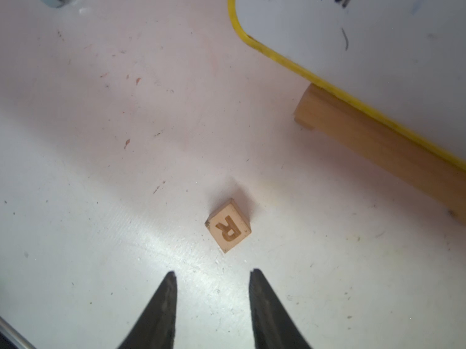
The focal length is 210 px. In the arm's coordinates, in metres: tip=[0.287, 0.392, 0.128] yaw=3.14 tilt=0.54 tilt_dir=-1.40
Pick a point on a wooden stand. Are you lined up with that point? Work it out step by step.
Wooden stand: pixel (463, 196)
Going straight down, the gripper lands at: (228, 233)
Offset right in the picture ≈ 0.161 m
Offset up in the picture ≈ 0.033 m
Picture right, in the arm's axes = (cos(yaw), sin(yaw)) = (cos(3.14), sin(3.14)) = (-1.000, 0.002)
Picture up, in the arm's axes = (-sin(yaw), cos(yaw)) = (-0.002, -1.000)
Move = offset right * picture right + offset up * picture up = 0.161 * (-1.000, 0.002) + 0.033 * (-0.002, -1.000) = (-0.161, -0.033) m
Target = tip + move = (0.287, 0.392) + (-0.161, -0.033) = (0.126, 0.359) m
Distance to move = sqrt((-0.161)^2 + (-0.033)^2) = 0.164 m
Lined up (within 0.02 m)? 0.164 >= 0.02, so no
